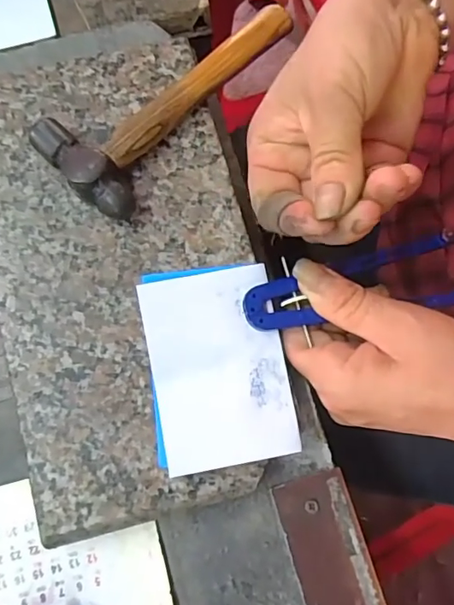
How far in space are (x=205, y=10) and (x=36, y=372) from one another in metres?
0.25

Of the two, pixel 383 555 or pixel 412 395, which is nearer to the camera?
pixel 412 395

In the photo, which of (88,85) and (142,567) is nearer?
(142,567)

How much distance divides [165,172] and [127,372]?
4.23 inches

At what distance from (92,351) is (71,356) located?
0.01m

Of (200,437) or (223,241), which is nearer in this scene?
(200,437)

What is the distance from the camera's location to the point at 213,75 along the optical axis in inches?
10.55

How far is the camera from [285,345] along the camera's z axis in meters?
0.25

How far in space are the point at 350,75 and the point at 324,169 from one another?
3.9 centimetres

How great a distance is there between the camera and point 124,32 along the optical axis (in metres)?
0.31

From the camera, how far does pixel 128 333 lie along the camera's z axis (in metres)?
0.24

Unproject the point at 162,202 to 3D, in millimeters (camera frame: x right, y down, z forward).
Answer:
(-34, -53, 261)

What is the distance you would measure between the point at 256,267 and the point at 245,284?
10 mm

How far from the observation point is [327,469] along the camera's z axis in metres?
0.26

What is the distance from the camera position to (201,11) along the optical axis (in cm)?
32.8

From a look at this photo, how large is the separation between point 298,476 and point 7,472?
14.8 centimetres

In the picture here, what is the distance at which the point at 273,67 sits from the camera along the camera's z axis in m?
1.08

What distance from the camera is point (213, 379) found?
24.2 centimetres

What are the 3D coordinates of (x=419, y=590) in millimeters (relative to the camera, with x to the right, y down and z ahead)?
(331, 496, 869)

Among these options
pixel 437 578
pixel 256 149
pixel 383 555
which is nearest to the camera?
pixel 256 149

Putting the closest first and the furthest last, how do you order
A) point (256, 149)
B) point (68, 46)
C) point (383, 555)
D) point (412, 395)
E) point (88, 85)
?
point (412, 395), point (256, 149), point (88, 85), point (68, 46), point (383, 555)

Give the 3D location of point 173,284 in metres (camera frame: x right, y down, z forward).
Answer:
(-0.027, -0.009, 0.248)

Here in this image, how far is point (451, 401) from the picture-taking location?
0.694 feet
